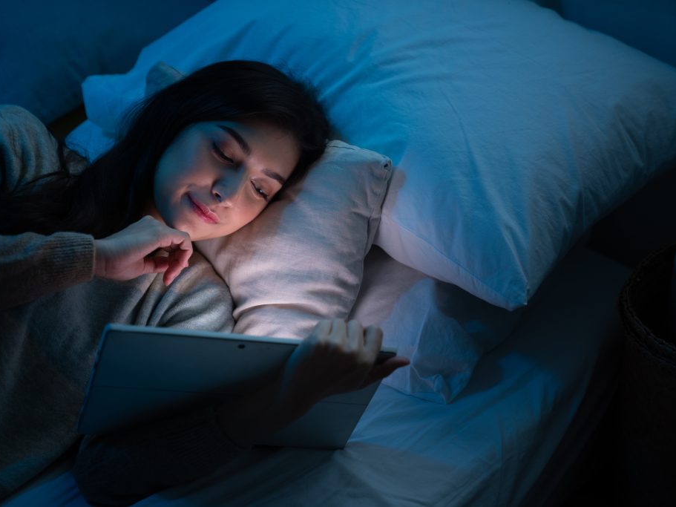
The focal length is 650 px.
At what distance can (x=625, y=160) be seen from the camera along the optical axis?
3.63ft

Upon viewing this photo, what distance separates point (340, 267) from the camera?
107cm

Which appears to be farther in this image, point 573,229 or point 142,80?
point 142,80

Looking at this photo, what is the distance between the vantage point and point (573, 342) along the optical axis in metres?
1.20

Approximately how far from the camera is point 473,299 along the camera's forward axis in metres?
1.13

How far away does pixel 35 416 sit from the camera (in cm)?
92

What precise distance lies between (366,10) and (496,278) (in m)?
0.57

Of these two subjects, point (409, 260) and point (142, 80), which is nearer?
point (409, 260)

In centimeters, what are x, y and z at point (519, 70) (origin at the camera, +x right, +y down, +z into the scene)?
(31, -32, 113)

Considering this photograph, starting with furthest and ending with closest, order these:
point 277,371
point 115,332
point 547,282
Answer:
point 547,282, point 277,371, point 115,332

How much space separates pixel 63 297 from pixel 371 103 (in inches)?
23.0

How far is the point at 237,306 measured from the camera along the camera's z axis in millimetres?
1111

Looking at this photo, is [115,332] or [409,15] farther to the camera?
[409,15]

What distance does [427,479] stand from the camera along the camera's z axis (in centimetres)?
95

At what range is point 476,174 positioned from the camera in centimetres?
101

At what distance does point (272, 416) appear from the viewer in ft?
2.57

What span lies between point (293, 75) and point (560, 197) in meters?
0.52

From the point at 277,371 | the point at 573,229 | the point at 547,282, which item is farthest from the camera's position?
the point at 547,282

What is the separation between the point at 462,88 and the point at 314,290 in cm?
42

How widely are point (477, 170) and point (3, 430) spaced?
0.78 meters

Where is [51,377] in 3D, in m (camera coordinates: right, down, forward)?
(-0.41, 0.18, 0.92)

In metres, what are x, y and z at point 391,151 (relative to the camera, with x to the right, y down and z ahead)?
(0.09, -0.17, 1.08)

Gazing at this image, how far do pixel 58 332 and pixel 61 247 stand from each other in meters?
0.18
